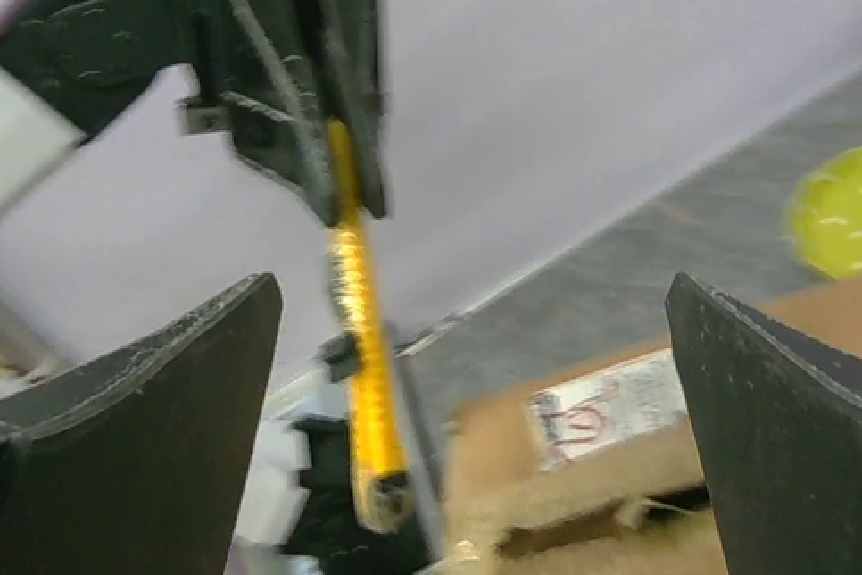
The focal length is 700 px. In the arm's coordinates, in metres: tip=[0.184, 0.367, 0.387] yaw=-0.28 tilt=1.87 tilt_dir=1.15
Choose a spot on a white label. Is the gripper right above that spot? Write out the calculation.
White label: at (584, 415)
Going straight down, the gripper lands: below the picture
Error right in the picture ≈ -0.026 m
Error up in the picture ≈ 0.118 m
Picture right, in the arm's axes = (cos(yaw), sin(yaw)) = (cos(-0.28), sin(-0.28)) = (0.961, -0.276)
Picture up, in the arm's axes = (-sin(yaw), cos(yaw)) = (0.276, 0.961)
Move = error right × picture right + error up × picture up = -0.026 × (0.961, -0.276) + 0.118 × (0.276, 0.961) = (0.008, 0.121) m
Goal = tip + move = (0.184, 0.367) + (0.008, 0.121) = (0.192, 0.488) m
Distance to move = √(0.008² + 0.121²) = 0.121 m
Lined up (within 0.02 m)? 0.121 ≥ 0.02, so no
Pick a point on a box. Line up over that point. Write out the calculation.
Box: at (552, 538)
Going straight down, the gripper lands: below the picture
Error right in the picture ≈ -0.049 m
Error up in the picture ≈ 0.063 m
Picture right, in the arm's axes = (cos(yaw), sin(yaw)) = (cos(-0.28), sin(-0.28)) = (0.961, -0.276)
Picture up, in the arm's axes = (-sin(yaw), cos(yaw)) = (0.276, 0.961)
Move = error right × picture right + error up × picture up = -0.049 × (0.961, -0.276) + 0.063 × (0.276, 0.961) = (-0.030, 0.074) m
Goal = tip + move = (0.184, 0.367) + (-0.030, 0.074) = (0.154, 0.441) m
Distance to move = √((-0.030)² + 0.074²) = 0.080 m
Lined up before the move (within 0.02 m)? 0.080 ≥ 0.02, so no
